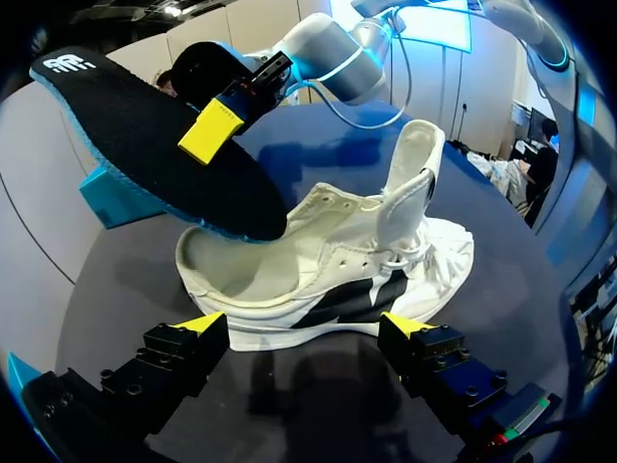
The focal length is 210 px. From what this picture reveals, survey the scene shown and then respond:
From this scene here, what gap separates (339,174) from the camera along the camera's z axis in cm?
38.1

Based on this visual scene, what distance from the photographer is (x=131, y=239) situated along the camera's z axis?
31.6 centimetres

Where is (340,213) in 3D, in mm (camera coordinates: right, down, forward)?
(24, -14, 158)

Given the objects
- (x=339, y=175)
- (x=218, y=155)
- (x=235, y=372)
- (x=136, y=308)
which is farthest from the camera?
(x=339, y=175)

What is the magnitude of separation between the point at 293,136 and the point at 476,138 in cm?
257.9

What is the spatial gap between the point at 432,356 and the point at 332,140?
51.8 centimetres

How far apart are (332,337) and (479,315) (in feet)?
0.576

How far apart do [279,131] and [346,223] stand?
0.533 metres

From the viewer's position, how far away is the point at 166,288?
236mm

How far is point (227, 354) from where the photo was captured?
0.179 meters

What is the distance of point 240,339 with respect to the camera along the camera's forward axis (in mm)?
172

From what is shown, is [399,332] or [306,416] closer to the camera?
[399,332]

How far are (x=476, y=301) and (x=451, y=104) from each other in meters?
2.432

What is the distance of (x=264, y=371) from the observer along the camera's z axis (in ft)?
0.548

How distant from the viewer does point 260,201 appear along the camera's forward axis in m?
0.119

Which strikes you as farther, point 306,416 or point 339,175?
point 339,175

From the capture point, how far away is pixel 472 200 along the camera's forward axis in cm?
30.6

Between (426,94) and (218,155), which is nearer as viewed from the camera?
(218,155)

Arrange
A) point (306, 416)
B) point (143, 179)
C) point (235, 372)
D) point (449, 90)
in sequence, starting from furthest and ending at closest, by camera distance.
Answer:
point (449, 90) → point (235, 372) → point (306, 416) → point (143, 179)

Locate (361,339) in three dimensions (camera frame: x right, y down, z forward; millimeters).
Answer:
(52, 104, 182)

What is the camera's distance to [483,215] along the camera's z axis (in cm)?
27.8

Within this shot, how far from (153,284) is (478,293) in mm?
436

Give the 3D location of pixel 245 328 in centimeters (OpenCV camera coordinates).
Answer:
(-4.8, 7.5, 14.6)
